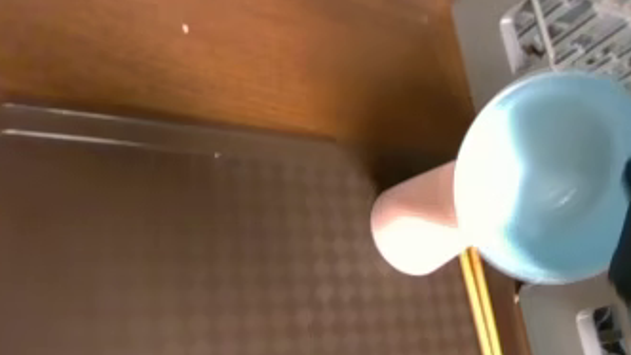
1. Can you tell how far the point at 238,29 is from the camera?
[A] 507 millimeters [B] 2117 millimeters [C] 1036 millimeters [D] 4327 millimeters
[A]
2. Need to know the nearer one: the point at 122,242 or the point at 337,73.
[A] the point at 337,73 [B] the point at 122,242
[B]
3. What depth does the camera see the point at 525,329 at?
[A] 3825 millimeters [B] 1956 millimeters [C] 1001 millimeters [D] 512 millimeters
[D]
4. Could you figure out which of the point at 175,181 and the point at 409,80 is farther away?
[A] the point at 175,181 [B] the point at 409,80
[B]
